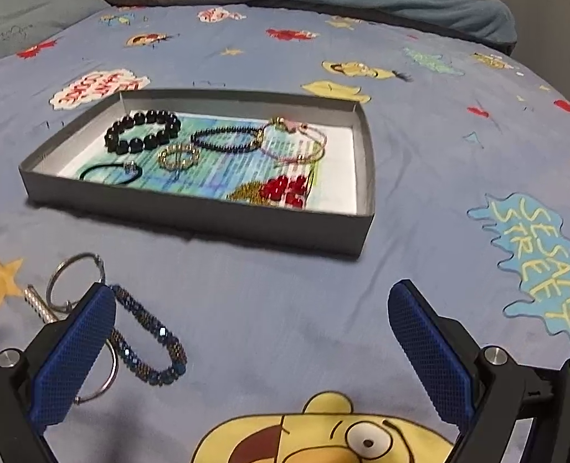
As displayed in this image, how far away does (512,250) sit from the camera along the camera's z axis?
0.789 ft

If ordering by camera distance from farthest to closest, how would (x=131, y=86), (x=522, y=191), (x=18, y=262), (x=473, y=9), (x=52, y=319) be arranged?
(x=473, y=9), (x=131, y=86), (x=522, y=191), (x=18, y=262), (x=52, y=319)

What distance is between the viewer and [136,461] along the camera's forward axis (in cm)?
12.6

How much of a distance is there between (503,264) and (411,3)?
1.082 metres

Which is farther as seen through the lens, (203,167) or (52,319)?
(203,167)

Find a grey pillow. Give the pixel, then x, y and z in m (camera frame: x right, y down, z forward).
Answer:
[4,18], at (-0.801, -0.595, 0.579)

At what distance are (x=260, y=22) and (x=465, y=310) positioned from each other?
882 mm

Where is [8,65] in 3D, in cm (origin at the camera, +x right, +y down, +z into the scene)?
(-61.0, -35.3, 50.0)

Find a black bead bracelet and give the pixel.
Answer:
(142,132)

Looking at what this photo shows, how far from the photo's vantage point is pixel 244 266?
21.6cm

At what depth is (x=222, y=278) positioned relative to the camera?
208 mm

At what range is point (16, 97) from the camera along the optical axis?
0.411 meters

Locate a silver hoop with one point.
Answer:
[76, 281]

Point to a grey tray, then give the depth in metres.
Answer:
(198, 212), 0.221 metres

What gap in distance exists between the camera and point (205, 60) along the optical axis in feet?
1.757

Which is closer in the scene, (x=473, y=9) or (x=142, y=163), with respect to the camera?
(x=142, y=163)

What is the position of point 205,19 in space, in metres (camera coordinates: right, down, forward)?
(-0.212, -0.588, 0.797)

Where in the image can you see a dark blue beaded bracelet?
(148, 345)

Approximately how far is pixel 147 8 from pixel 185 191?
1038mm

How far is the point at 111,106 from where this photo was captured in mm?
356

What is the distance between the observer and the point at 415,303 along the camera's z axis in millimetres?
99

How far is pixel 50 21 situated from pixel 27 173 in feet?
2.944
